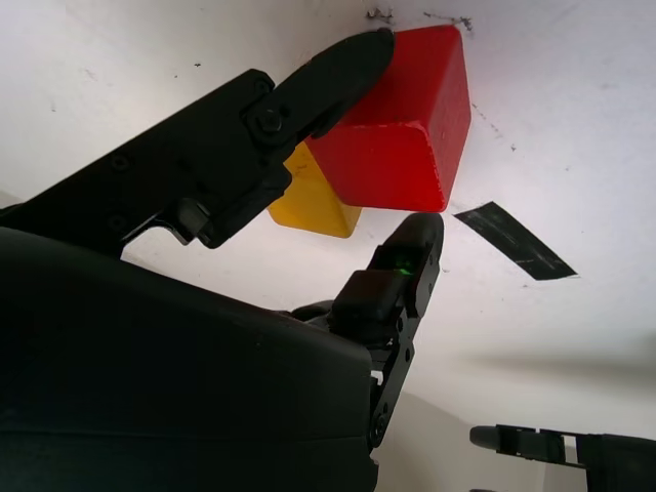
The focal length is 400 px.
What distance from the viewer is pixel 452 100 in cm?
13.9

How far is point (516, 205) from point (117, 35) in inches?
9.00

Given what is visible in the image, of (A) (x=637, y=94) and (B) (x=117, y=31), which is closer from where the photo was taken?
(A) (x=637, y=94)

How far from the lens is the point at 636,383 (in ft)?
1.24

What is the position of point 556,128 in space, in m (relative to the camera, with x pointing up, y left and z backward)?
(0.048, -0.090, -0.163)

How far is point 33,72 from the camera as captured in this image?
27.2 cm

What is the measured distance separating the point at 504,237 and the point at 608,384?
0.930 feet

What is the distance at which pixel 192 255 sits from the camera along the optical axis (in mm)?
530

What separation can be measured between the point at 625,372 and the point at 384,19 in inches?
14.97

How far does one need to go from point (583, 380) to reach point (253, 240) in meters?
0.38

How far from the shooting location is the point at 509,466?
135.5 cm

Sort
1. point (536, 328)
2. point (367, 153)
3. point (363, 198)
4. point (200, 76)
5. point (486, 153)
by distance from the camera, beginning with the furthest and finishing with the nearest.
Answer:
point (536, 328)
point (200, 76)
point (486, 153)
point (363, 198)
point (367, 153)

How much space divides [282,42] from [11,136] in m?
0.37

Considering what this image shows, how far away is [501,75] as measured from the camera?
0.15 m

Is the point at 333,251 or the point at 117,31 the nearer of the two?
the point at 117,31

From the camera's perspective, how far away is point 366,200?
16.4 centimetres

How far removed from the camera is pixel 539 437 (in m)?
0.32

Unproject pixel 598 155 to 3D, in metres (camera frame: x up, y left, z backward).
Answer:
(0.039, -0.110, -0.167)

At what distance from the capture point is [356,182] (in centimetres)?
15.6

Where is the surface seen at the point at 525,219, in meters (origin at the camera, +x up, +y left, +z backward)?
(0.015, -0.104, -0.221)

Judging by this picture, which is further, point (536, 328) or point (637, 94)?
point (536, 328)

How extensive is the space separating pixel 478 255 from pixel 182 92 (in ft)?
0.69

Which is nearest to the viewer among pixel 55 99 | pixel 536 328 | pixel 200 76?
pixel 200 76
